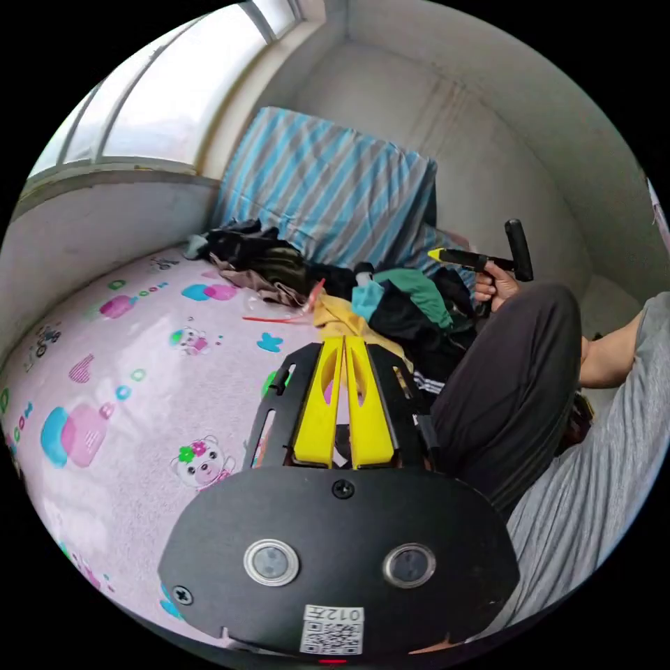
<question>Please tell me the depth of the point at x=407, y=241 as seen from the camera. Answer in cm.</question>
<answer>111.0 centimetres</answer>
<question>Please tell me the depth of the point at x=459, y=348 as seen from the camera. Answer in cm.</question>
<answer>88.9 centimetres</answer>
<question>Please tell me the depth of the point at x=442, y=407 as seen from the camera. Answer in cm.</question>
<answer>29.7 centimetres</answer>
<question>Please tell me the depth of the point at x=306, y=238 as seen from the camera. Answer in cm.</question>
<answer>106.9 centimetres</answer>
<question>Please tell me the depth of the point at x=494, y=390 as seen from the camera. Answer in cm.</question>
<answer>20.4 centimetres</answer>
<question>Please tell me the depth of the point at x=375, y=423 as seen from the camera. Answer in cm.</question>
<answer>7.3 centimetres</answer>
